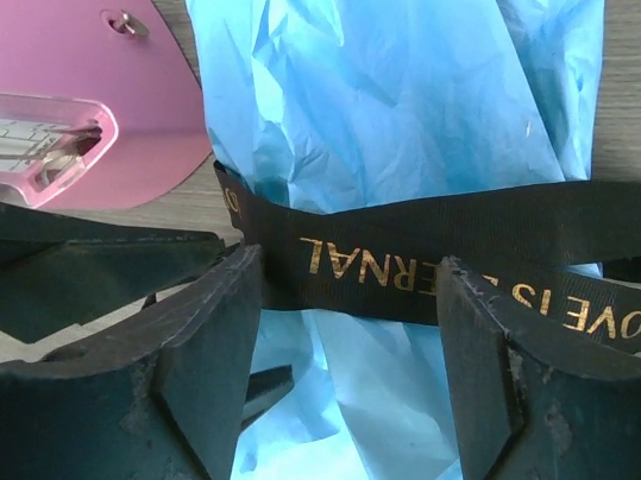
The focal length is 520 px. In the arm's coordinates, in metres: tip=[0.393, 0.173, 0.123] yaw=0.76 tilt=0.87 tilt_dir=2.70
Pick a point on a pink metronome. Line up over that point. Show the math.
Pink metronome: pixel (26, 90)
Going straight down, the gripper lands at: (346, 262)
Offset right in the picture ~ -0.146 m
Offset up in the picture ~ 0.057 m
Picture right, in the arm's axes = (cos(yaw), sin(yaw)) = (cos(0.76), sin(0.76)) = (0.725, 0.689)
Picture up, in the arm's axes = (-sin(yaw), cos(yaw)) = (-0.689, 0.725)
Move = offset right * picture right + offset up * picture up = -0.146 * (0.725, 0.689) + 0.057 * (-0.689, 0.725) = (-0.145, -0.059) m
Target = tip + move = (0.393, 0.173) + (-0.145, -0.059) = (0.248, 0.114) m
Distance to move = sqrt((-0.145)**2 + (-0.059)**2) = 0.157 m
Already lined up (within 0.02 m)? 0.157 >= 0.02, so no
